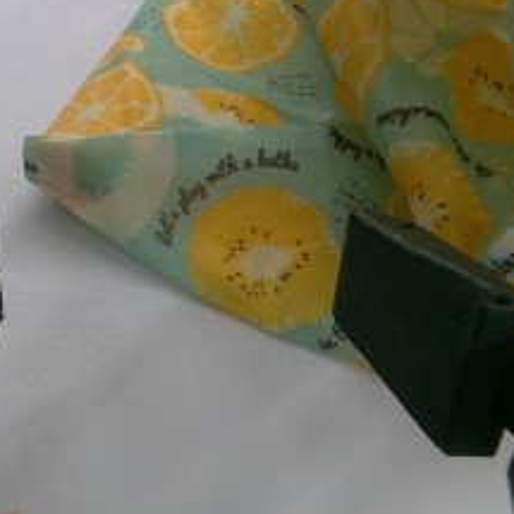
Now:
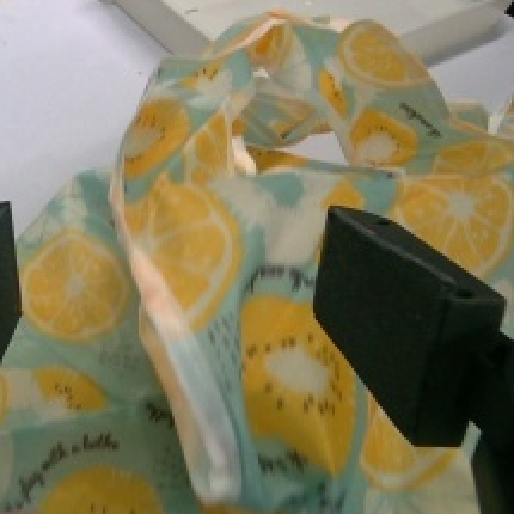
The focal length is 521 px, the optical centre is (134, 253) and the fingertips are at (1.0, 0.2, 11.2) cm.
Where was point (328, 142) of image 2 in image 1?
out of view
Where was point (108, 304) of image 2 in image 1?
[274, 37]
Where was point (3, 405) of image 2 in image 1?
[161, 111]
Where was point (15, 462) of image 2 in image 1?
[177, 167]
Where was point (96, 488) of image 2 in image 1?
[263, 210]
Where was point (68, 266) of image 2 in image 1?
out of view
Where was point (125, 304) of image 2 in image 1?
[295, 37]
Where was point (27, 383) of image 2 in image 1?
[185, 98]
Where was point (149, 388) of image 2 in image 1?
[334, 113]
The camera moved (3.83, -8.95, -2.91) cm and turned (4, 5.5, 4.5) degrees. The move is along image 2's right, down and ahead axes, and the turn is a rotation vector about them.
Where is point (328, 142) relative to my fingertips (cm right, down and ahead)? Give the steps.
Match in image 1: out of view, so can't triangulate
Depth ≈ 33.1 cm
Right of the camera = (x - centre x) · depth / focal length = (328 - 134) · 33.1 / 521 = 12.3 cm
Down from the camera = (y - centre y) · depth / focal length = (142 - 253) · 33.1 / 521 = -7.1 cm
From the fingertips = (right, down, depth) - fingertips = (12.3, -7.1, 33.1) - (1.0, 0.2, 11.2) = (11.3, -7.3, 21.9) cm
Is that point where the fingertips would close? no
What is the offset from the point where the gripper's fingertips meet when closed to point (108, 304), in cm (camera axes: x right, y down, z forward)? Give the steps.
Match in image 1: (274, 37)
Lens distortion: small
Without the rotation = (274, 37) rotated by (-4, -5.5, -4.5) degrees = (204, 74)
Parallax in y = 74 - 304 = -230 px
Pixels from centre = 74 - 253 = -179 px
Depth = (focal length · move down - pixels from centre · move ahead) / parallax = (521 · (-8.95) - (-179) · (-2.91)) / (-230) = (-4662.95 - 520.89) / (-230) = -5183.84 / (-230) = 22.5 cm
Right of the camera = (x - centre x) · depth / focal length = (108 - 134) · 22.5 / 521 = -1.1 cm
Down from the camera = (y - centre y) · depth / focal length = (304 - 253) · 22.5 / 521 = 2.2 cm
From the fingertips = (right, down, depth) - fingertips = (-1.1, 2.2, 22.5) - (1.0, 0.2, 11.2) = (-2.1, 2.0, 11.3) cm
Is that point where the fingertips would close? no
